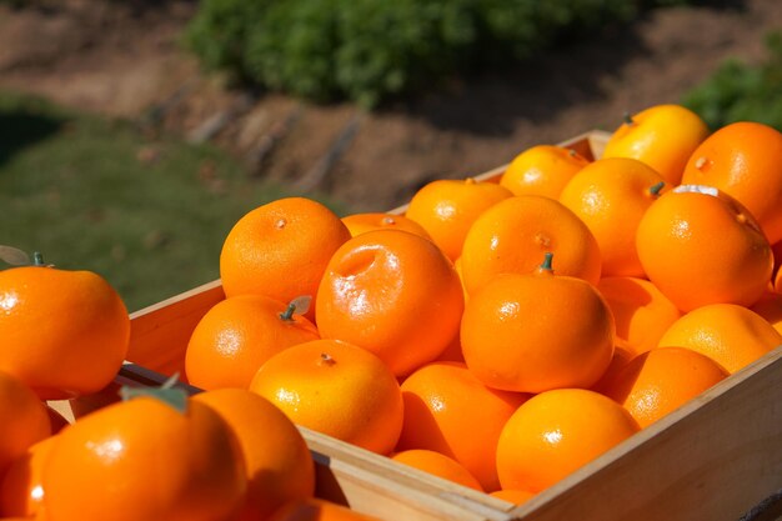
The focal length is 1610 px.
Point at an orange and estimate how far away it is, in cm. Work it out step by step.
Pixel: (537, 332)
Edges: (461, 332), (612, 331)
Apparent size = sqrt((612 - 461)**2 + (332 - 331)**2) = 151 px
Actual size ~ 7.1 cm
Distance = focal length * actual size / apparent size = 1610 * 7.1 / 151 = 75.7 cm
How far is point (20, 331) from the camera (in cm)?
73.0
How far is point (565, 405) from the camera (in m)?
0.733
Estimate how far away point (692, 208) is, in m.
0.832
